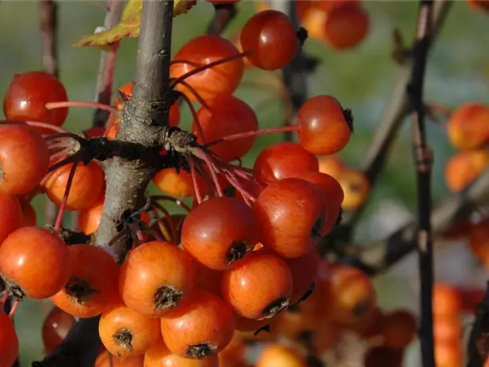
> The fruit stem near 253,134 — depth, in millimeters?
226 millimeters
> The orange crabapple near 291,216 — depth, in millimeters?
209 millimeters
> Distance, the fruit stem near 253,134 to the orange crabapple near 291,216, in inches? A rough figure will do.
1 inch
